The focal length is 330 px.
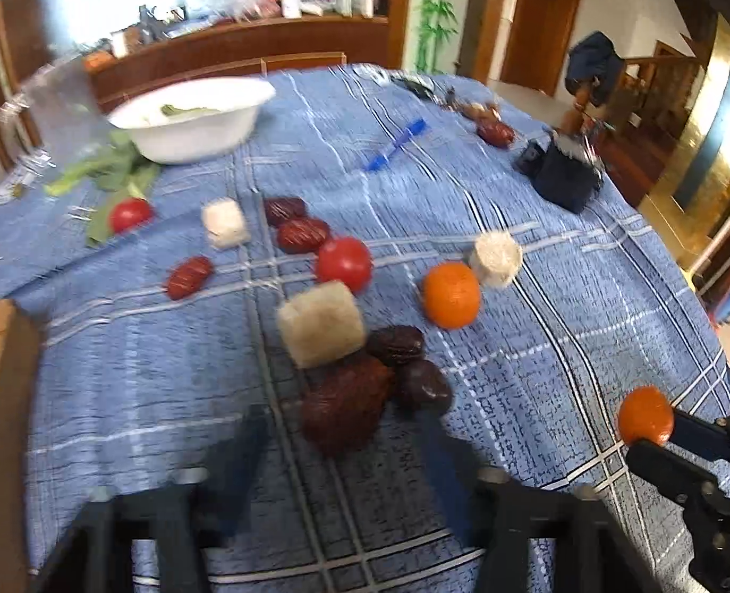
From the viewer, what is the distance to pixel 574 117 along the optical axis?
7.103 feet

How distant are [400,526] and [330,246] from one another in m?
0.132

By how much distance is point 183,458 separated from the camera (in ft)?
0.366

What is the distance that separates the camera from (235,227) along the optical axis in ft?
0.560

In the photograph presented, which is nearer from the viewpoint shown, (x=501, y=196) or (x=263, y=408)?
(x=263, y=408)

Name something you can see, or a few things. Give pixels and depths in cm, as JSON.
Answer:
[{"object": "pale chunk", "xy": [321, 323], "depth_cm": 12.6}, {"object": "tomato", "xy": [344, 263], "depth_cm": 15.7}, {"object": "white bowl", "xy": [190, 122], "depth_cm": 19.8}, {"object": "large wrinkled red date", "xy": [344, 408], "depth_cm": 11.3}, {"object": "dark date", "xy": [424, 387], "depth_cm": 12.4}]

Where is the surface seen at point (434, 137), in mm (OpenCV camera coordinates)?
(71, -160, 295)

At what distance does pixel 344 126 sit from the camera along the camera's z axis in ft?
0.965

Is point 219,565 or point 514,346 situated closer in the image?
point 219,565

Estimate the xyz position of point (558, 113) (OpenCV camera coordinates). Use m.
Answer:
(2.389, -2.291, 3.036)

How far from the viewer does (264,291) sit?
0.551 ft

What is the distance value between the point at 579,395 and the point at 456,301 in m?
0.091

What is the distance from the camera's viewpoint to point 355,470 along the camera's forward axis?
119mm

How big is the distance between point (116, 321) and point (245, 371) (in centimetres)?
8.9

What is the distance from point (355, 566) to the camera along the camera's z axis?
0.309 feet

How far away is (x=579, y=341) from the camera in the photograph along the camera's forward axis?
0.165 m

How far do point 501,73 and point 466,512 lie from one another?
481.6 cm

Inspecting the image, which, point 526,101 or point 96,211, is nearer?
point 96,211
